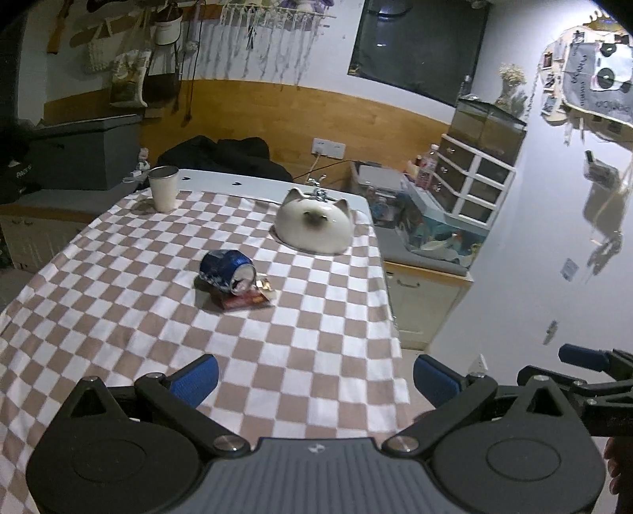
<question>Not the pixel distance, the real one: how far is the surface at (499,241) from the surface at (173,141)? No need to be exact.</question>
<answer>172cm.</answer>
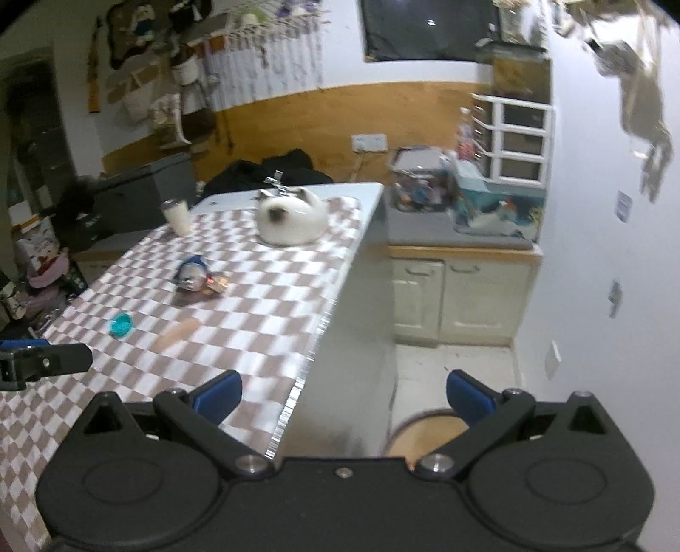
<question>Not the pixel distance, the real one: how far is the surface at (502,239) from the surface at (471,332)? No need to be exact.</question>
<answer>45cm.</answer>
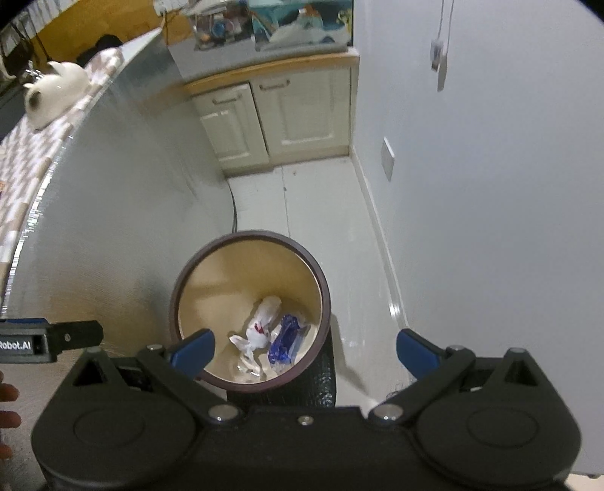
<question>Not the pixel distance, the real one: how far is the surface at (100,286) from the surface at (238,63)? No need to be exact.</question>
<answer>78cm.</answer>
